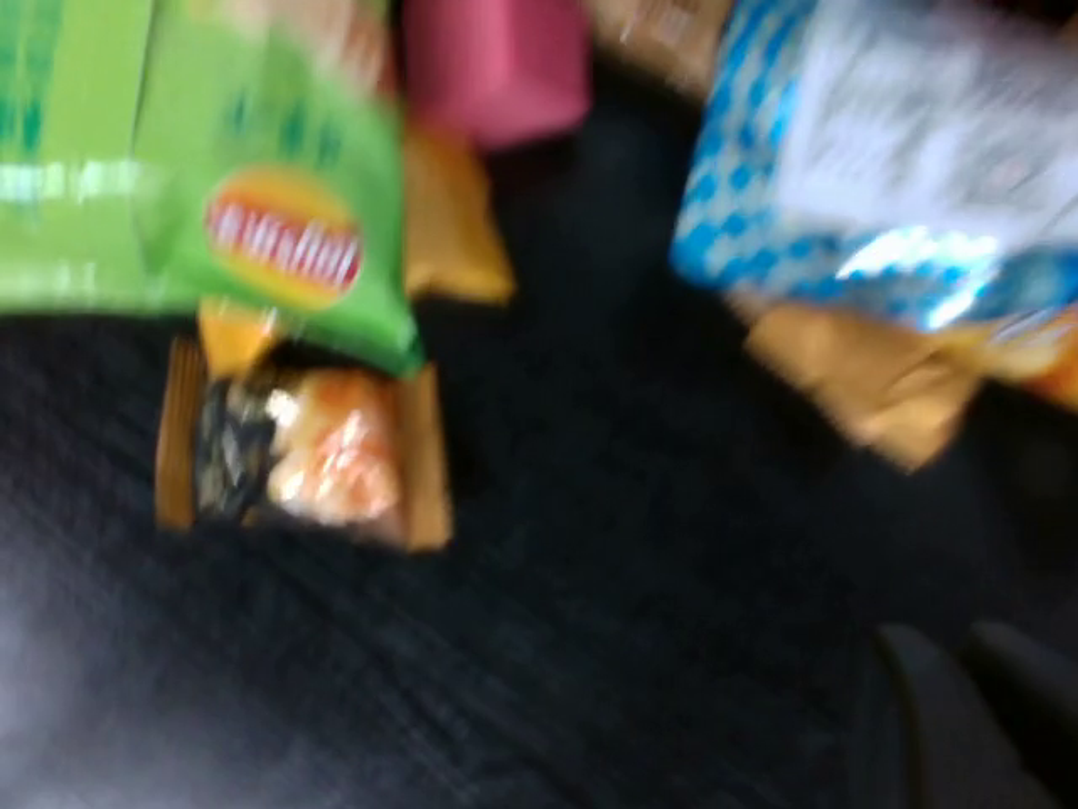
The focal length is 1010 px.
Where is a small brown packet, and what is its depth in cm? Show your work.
Location: (324, 447)
Opposite edges: (161, 432), (446, 460)
Size in the image = sqrt((446 - 161)**2 + (460 - 432)**2) = 286 px
Physical size ~ 8.0 cm
Depth = focal length * physical size / size in the image = 1010 * 8.0 / 286 = 28.3 cm
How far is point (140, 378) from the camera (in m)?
0.29
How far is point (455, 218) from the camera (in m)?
0.27
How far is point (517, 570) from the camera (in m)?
0.29
